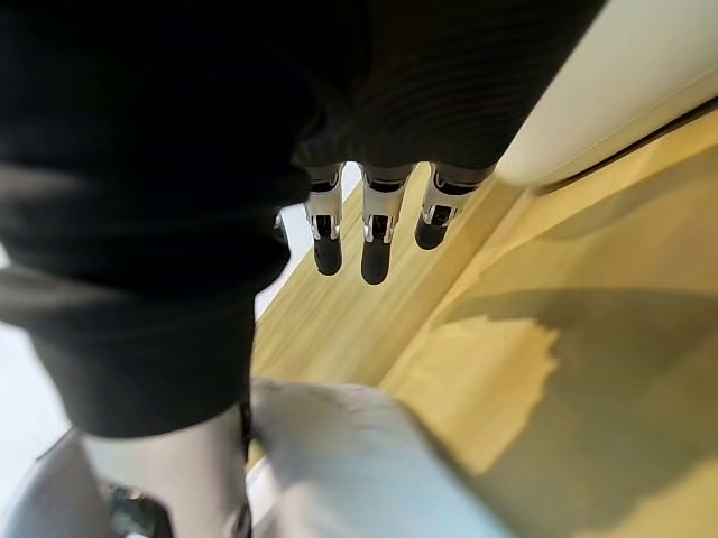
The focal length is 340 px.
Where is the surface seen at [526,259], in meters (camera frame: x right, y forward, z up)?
(0.063, 0.120, 0.008)

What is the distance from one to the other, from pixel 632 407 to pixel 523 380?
0.086ft

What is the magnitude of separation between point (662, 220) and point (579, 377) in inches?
1.58

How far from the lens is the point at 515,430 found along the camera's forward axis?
0.225ft

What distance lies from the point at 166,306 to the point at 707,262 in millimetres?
86

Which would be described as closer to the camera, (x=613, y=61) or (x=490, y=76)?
(x=490, y=76)

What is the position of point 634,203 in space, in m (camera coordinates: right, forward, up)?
(0.072, 0.085, 0.020)

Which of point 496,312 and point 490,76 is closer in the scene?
point 490,76

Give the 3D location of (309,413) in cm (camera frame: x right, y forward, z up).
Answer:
(-1.1, 9.3, -3.6)

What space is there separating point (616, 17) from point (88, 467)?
0.181 metres

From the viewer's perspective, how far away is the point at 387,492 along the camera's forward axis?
0.076 meters

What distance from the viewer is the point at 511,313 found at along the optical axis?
0.103 m

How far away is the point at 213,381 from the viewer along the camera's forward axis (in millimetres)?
56

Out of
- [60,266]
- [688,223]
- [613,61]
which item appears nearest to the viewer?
[60,266]

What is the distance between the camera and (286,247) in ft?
0.205

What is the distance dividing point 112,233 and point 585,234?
0.111m

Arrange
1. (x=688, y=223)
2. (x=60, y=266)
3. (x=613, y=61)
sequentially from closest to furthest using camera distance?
1. (x=60, y=266)
2. (x=688, y=223)
3. (x=613, y=61)

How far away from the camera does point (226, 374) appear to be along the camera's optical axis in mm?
58

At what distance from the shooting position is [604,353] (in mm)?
62

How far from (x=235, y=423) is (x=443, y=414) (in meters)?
0.061

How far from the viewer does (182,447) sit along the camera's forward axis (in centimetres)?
5.6

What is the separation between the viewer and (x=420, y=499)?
7.5cm

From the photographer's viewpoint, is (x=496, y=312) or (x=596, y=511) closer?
(x=596, y=511)
